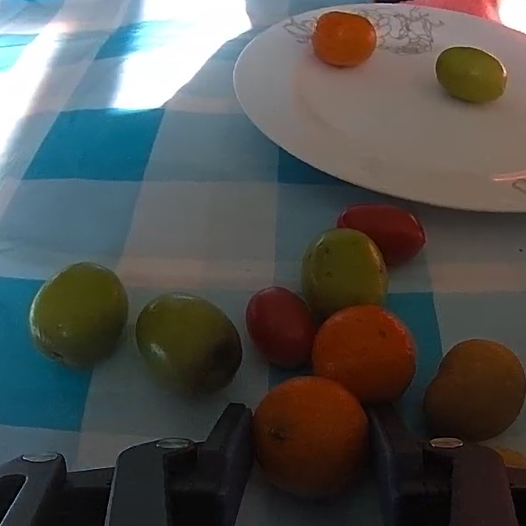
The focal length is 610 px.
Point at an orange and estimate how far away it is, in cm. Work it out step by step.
Pixel: (306, 430)
Endpoints: (310, 376), (310, 496)
Apparent size = 496 - 376 = 120 px
Real size ~ 2.9 cm
Depth = focal length * real size / apparent size = 610 * 2.9 / 120 = 14.7 cm
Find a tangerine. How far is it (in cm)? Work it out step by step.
Pixel: (343, 41)
Endpoints: (311, 39), (376, 39)
Apparent size = 376 - 311 = 65 px
Real size ~ 3.4 cm
Depth = focal length * real size / apparent size = 610 * 3.4 / 65 = 31.9 cm
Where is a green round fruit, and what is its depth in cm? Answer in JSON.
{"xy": [80, 306], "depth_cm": 17.1}
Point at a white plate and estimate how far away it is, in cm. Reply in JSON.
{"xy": [379, 126], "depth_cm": 27.5}
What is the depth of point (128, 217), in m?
0.230
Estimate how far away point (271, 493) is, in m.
0.161
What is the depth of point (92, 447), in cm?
16.6
